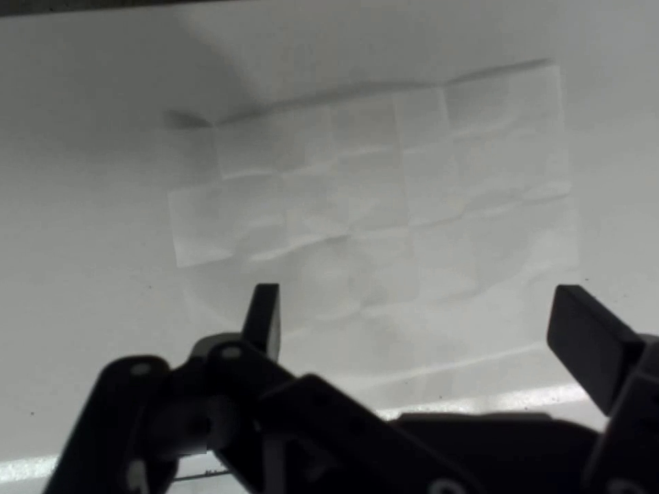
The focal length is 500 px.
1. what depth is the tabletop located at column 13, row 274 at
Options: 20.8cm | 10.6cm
20.8cm
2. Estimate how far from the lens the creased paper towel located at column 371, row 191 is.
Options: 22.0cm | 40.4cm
22.0cm
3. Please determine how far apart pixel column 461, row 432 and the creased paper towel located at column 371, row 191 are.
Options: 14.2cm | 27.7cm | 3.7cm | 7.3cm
14.2cm
